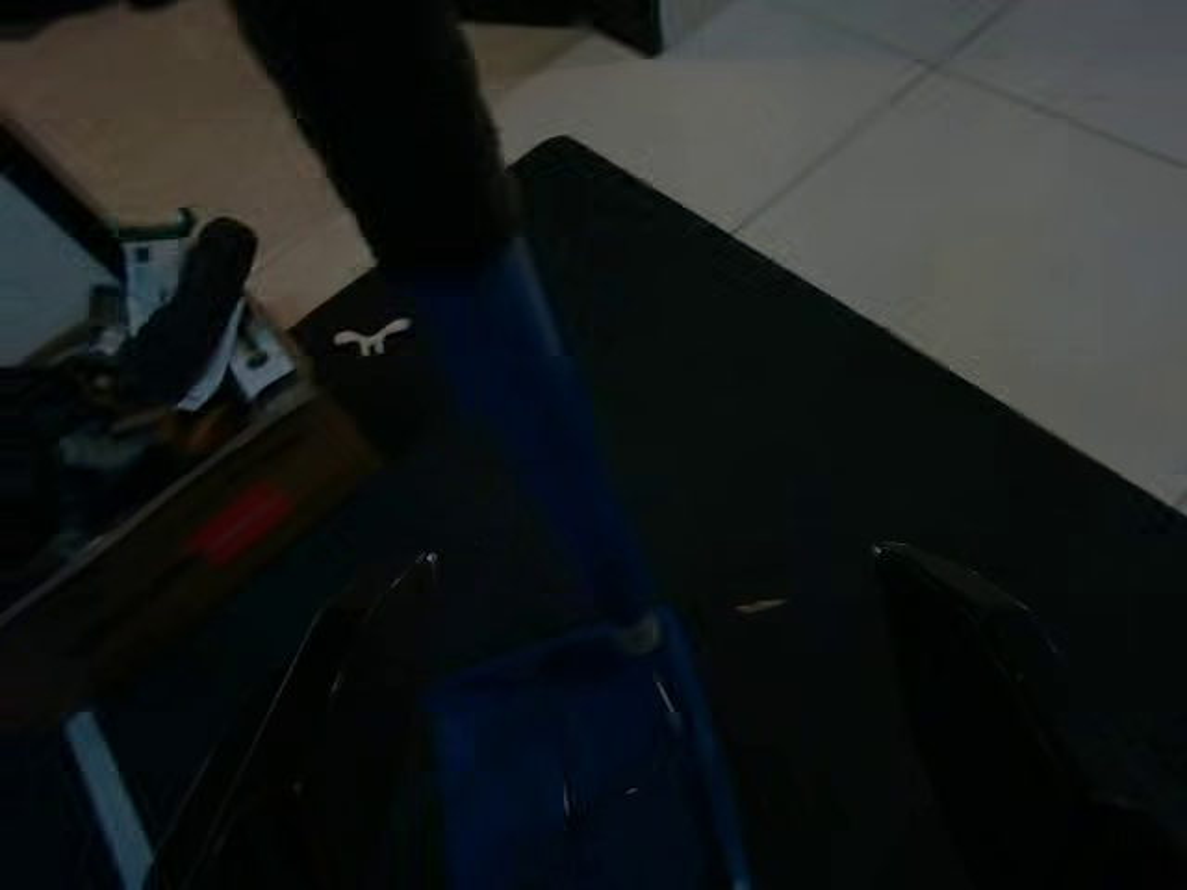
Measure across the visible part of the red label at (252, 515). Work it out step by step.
Physical size ~ 9.6 cm
Opposite edges: (202, 558), (282, 491)
Size in pixels = sqrt((282 - 202)**2 + (558 - 491)**2) = 104 px
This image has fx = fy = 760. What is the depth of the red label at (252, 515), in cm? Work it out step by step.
Depth = focal length * physical size / size in pixels = 760 * 9.6 / 104 = 70.2 cm
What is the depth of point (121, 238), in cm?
73.7
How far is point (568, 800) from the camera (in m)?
0.631
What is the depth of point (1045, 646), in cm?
7.9
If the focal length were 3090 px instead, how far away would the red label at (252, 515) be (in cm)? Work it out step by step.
Depth = focal length * physical size / size in pixels = 3090 * 9.6 / 104 = 285.2 cm
